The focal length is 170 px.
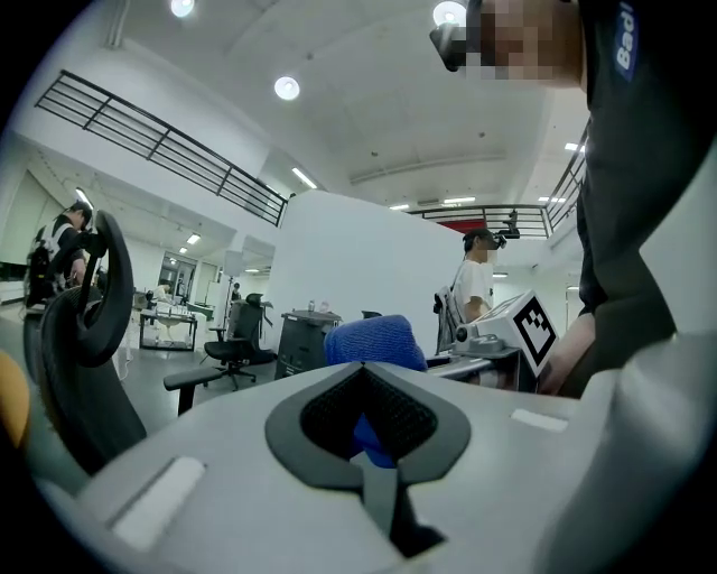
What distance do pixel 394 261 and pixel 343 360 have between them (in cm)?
216.5

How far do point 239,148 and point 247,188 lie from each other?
1014 mm

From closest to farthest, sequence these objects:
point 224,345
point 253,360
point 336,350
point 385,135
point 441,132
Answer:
1. point 336,350
2. point 224,345
3. point 253,360
4. point 441,132
5. point 385,135

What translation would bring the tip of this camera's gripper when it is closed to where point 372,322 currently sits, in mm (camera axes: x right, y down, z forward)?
(2, -17, 40)

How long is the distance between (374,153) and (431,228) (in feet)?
13.01

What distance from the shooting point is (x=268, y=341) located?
2.73 m

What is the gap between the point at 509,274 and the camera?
373.6 centimetres

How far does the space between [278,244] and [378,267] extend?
2.58m

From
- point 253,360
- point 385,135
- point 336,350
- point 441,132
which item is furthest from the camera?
point 385,135

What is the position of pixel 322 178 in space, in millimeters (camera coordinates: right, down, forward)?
(-1256, -3317, 4891)

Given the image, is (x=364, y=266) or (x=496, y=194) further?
(x=496, y=194)

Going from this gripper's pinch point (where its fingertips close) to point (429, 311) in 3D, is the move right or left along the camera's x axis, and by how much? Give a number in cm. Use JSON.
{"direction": "right", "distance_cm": 79.8}

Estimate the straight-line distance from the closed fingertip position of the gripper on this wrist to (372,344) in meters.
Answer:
0.03

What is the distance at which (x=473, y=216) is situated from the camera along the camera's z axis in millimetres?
3434

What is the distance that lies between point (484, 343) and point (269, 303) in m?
3.23

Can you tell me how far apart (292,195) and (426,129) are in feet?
13.08

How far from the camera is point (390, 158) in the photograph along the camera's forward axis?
185.56 inches

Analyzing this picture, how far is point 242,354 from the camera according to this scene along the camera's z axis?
170.2 cm

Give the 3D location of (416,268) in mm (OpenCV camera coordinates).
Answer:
(695, -168, 2076)

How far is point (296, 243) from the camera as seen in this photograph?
3.27m

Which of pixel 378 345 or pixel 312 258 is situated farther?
pixel 312 258

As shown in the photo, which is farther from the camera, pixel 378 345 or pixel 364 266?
pixel 364 266

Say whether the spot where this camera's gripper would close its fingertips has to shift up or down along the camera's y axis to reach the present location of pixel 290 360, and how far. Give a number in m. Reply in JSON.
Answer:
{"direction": "down", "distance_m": 0.780}

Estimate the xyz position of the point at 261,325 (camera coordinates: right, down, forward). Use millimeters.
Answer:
(-1692, 748, 2592)

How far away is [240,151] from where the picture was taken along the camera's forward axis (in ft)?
8.99

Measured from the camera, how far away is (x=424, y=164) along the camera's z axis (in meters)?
4.50

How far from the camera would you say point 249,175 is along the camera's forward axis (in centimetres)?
292.4
